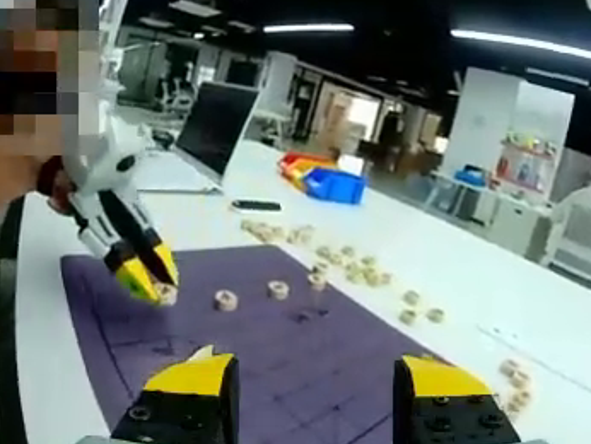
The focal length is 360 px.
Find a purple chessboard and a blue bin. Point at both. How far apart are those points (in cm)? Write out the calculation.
Purple chessboard: at (316, 356), depth ≈ 35.9 cm
Blue bin: at (328, 185), depth ≈ 104.7 cm
Offset across the image ≈ 19.9 cm
Depth offset = 104.7 - 35.9 = 68.8 cm
Total distance = sqrt(offset across the image^2 + depth offset^2) = sqrt(19.9^2 + 68.8^2) = 71.6 cm
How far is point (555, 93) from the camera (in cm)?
343.4
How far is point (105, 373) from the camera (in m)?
0.24
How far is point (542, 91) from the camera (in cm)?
356.0
